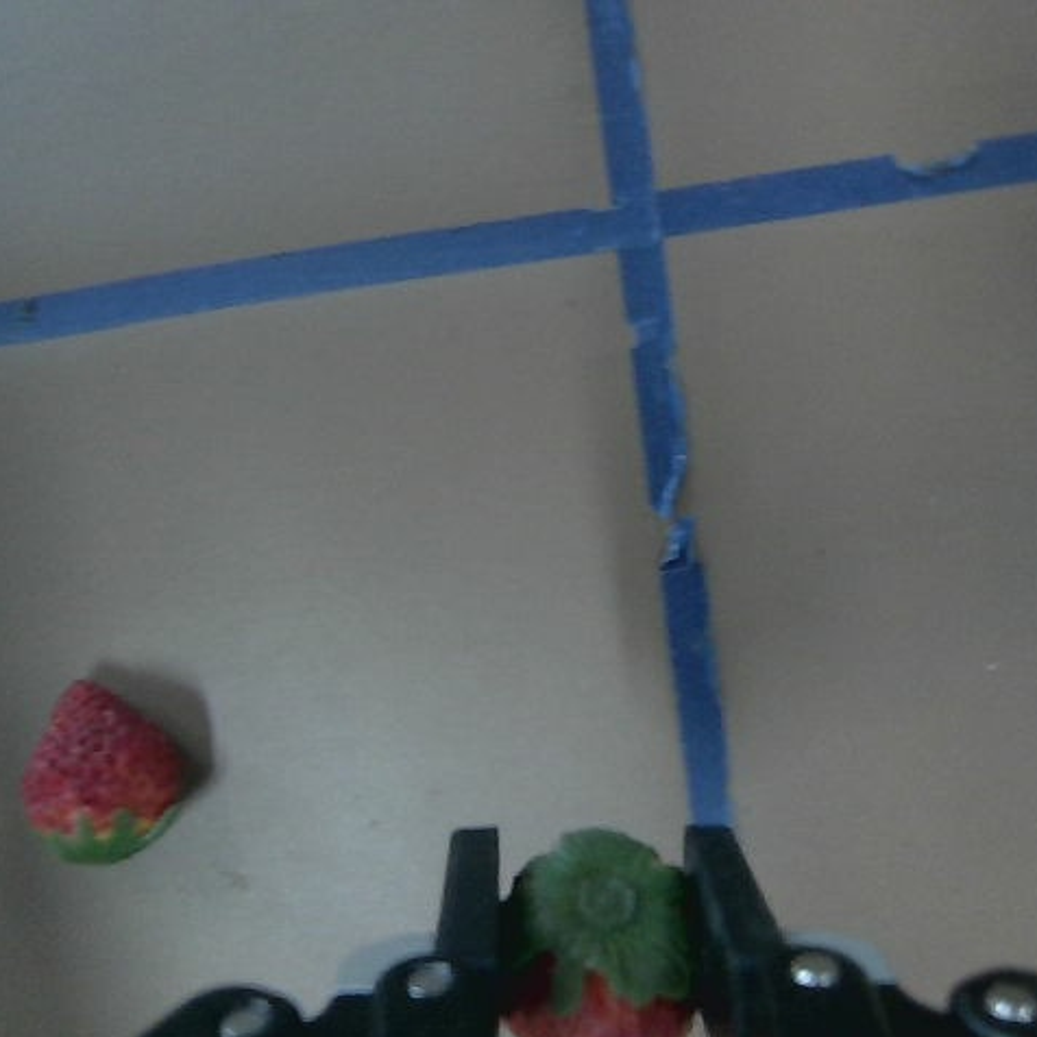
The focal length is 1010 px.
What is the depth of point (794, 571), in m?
0.215
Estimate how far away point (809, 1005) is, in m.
0.107
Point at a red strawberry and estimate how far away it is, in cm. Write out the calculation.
Pixel: (103, 783)
Edge pixels: (41, 740), (162, 830)
Size in pixels = sqrt((162 - 41)^2 + (830 - 740)^2) = 151 px
True size: about 3.2 cm
Depth = focal length * true size / size in pixels = 1010 * 3.2 / 151 = 21.4 cm
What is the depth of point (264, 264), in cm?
22.3
